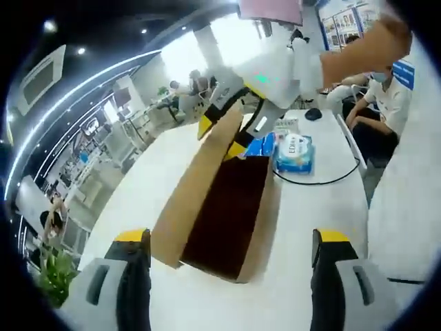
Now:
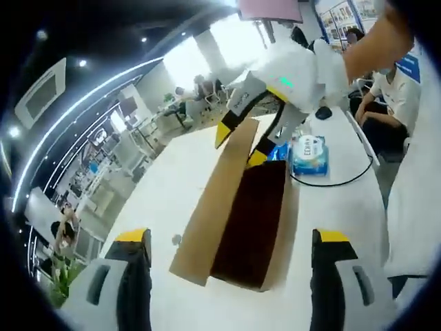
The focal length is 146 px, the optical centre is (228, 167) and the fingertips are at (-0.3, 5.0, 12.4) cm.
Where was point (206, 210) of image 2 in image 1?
[181, 198]
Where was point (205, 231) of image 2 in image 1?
[179, 217]
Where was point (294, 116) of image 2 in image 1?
[273, 112]
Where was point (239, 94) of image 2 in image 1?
[222, 88]
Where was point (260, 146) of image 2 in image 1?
[239, 138]
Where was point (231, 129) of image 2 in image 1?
[213, 122]
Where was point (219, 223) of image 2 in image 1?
[193, 209]
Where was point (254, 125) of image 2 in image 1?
[238, 120]
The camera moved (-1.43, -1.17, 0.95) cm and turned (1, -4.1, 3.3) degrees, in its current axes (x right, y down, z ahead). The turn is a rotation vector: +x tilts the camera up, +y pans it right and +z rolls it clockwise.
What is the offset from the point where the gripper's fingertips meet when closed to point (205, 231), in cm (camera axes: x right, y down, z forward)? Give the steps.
In image 1: (179, 217)
Lens distortion: small
With the camera's turn undone = (179, 217) rotated by (-1, 4.1, -3.3) degrees = (193, 221)
Shift in x = 193 - 205 = -12 px
Pixels from centre = 193 - 228 = -35 px
Depth = (focal length * move right - pixels from centre * move ahead) / shift = (146 * (-1.43) - (-35) * 0.95) / (-12) = (-208.78 - (-33.25)) / (-12) = -175.53 / (-12) = 14.6 cm
Right of the camera ~ -2.5 cm
Down from the camera ~ 6.9 cm
Offset = (right, down, depth) - fingertips = (-2.5, 6.9, 14.6) - (-0.3, 5.0, 12.4) = (-2.2, 1.9, 2.2) cm
Is that point where the fingertips would close? no
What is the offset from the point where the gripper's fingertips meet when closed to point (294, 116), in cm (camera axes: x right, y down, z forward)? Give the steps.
In image 1: (273, 112)
Lens distortion: too large to triangulate
Estimated depth ~ 16.3 cm
Right of the camera ~ 8.3 cm
Down from the camera ~ -6.4 cm
Offset = (right, down, depth) - fingertips = (8.3, -6.4, 16.3) - (-0.3, 5.0, 12.4) = (8.6, -11.4, 3.9) cm
Is that point where the fingertips would close? no
